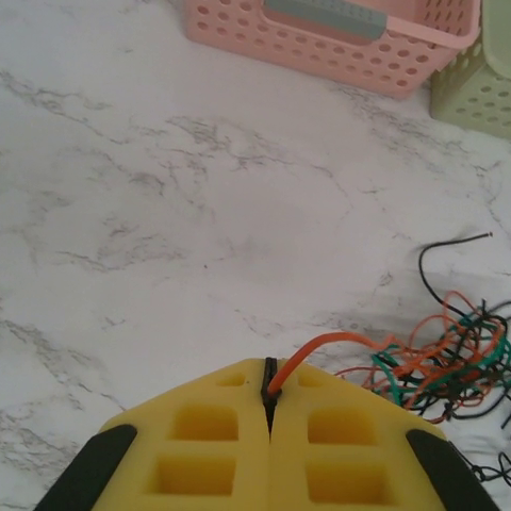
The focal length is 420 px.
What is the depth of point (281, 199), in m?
0.313
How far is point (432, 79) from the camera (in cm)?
35.7
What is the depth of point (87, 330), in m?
0.266
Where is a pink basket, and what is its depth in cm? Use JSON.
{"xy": [344, 43], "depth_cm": 29.6}
